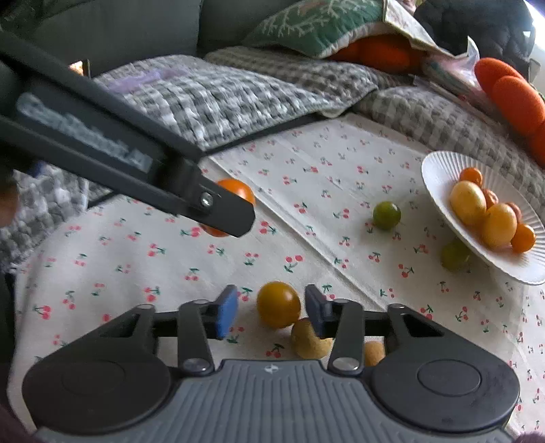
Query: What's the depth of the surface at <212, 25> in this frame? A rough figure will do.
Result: Approximately 60 centimeters.
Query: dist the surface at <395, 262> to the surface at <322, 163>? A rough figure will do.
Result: Approximately 15 centimeters.
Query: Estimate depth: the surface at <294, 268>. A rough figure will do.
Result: Approximately 20 centimeters.
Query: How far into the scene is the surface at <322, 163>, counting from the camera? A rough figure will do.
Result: Approximately 30 centimeters.
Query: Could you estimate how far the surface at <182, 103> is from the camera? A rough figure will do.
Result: Approximately 29 centimeters.
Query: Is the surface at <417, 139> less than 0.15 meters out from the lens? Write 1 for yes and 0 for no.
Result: 0
